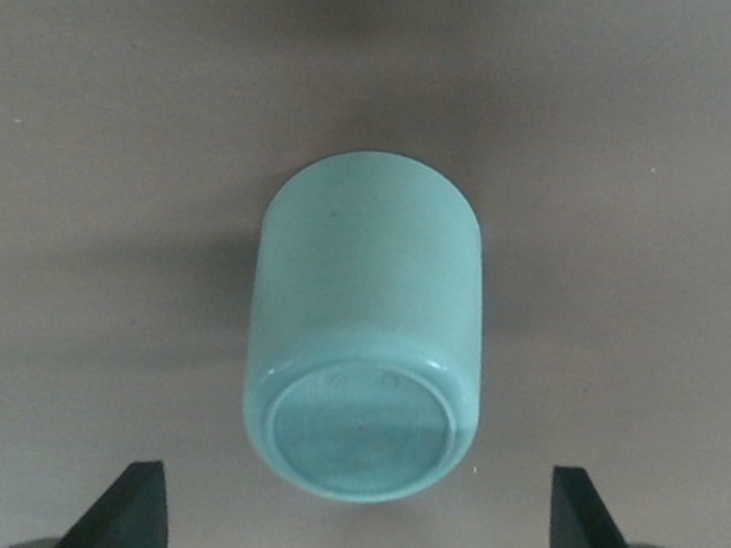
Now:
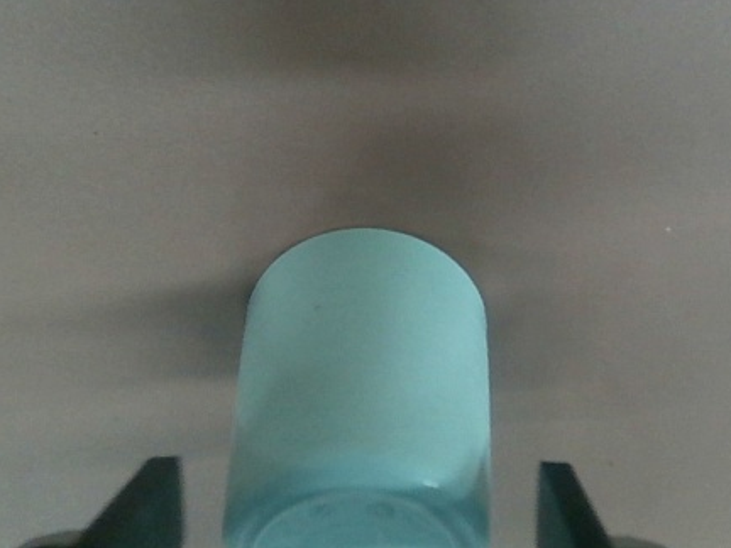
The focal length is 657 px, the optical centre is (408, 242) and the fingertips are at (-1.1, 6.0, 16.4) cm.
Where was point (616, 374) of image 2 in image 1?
[596, 315]
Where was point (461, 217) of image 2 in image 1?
[461, 150]
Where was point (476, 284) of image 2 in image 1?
[473, 210]
